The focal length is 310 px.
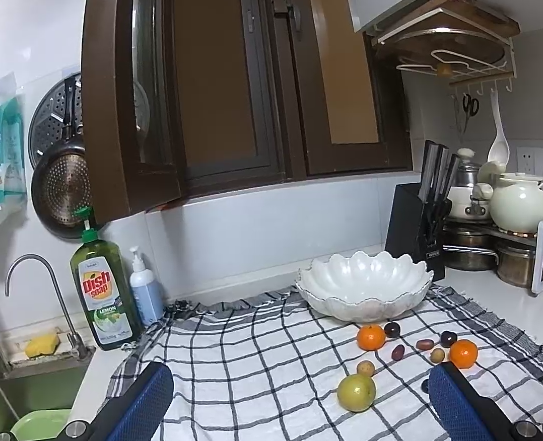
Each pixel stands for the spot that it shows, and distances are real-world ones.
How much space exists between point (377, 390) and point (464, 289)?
0.391 meters

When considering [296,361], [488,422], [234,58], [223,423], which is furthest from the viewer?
[234,58]

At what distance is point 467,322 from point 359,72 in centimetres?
75.1

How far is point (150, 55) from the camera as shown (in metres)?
0.583

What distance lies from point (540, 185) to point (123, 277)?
91.2cm

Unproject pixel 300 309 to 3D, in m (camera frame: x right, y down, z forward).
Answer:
(0.061, 0.186, 0.628)

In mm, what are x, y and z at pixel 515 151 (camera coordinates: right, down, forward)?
(658, -229, 649)

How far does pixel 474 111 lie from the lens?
0.674m

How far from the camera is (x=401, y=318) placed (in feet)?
1.710

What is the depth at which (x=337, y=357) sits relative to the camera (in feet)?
1.444

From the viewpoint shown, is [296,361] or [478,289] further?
[478,289]

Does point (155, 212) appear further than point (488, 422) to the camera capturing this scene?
Yes

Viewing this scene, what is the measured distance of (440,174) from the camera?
0.592m

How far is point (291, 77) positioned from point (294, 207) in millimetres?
361

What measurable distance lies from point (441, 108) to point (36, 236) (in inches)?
45.86

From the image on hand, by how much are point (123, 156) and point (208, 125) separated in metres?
0.474

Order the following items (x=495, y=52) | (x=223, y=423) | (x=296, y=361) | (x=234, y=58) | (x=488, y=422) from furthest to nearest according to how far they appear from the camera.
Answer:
1. (x=234, y=58)
2. (x=495, y=52)
3. (x=296, y=361)
4. (x=223, y=423)
5. (x=488, y=422)

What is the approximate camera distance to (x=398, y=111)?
0.870 meters

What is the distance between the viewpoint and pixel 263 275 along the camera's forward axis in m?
0.743

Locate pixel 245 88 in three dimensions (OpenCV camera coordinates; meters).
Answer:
(-0.080, -0.383, 0.834)

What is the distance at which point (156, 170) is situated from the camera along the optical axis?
52.7 centimetres

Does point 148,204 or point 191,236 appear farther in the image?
point 191,236

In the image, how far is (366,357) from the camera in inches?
16.67
